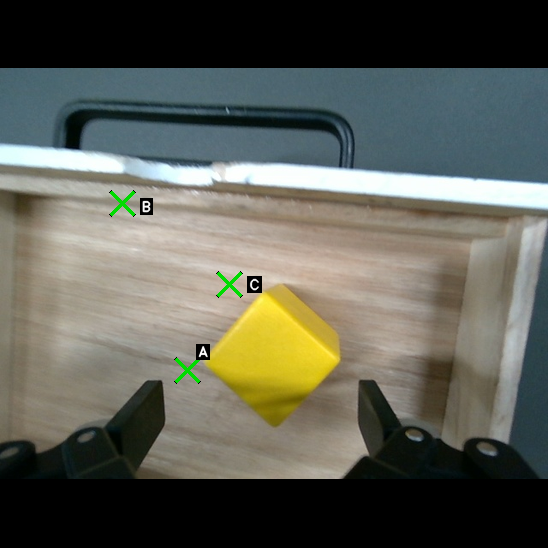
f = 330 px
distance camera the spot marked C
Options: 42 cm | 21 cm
21 cm
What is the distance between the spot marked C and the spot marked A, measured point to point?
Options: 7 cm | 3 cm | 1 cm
7 cm
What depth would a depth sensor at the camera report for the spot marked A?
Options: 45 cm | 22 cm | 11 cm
22 cm
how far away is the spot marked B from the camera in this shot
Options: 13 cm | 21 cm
21 cm
